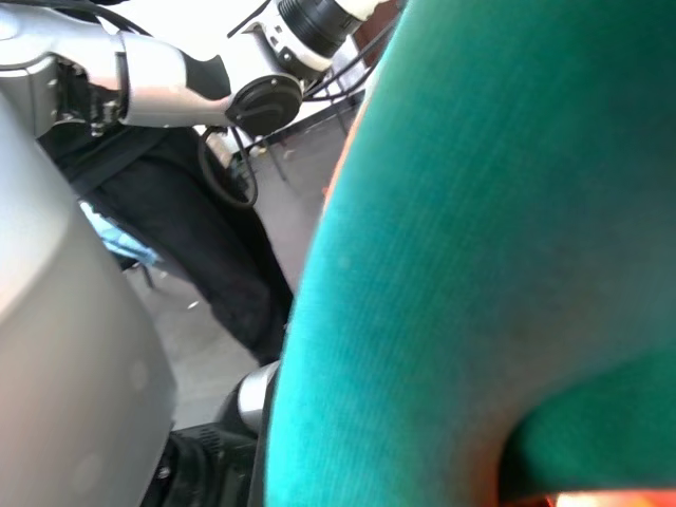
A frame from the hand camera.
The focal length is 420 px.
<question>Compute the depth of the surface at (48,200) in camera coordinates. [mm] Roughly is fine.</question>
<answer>207 mm</answer>
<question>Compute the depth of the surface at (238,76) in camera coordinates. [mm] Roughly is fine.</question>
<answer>342 mm</answer>
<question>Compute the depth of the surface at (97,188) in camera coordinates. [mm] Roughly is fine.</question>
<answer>774 mm</answer>
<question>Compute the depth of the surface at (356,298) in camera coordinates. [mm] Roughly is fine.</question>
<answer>61 mm</answer>
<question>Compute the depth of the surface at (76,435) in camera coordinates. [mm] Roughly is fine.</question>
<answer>189 mm</answer>
